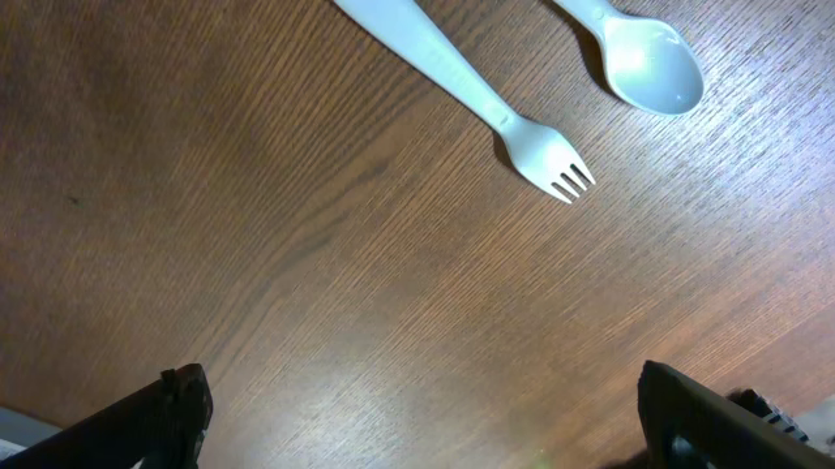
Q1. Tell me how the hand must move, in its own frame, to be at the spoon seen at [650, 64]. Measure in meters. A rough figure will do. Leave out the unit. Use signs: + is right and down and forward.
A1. (0.10, -0.06, 0.13)

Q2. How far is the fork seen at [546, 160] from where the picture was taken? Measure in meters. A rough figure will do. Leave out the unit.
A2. 0.20

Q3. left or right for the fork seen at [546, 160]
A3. right

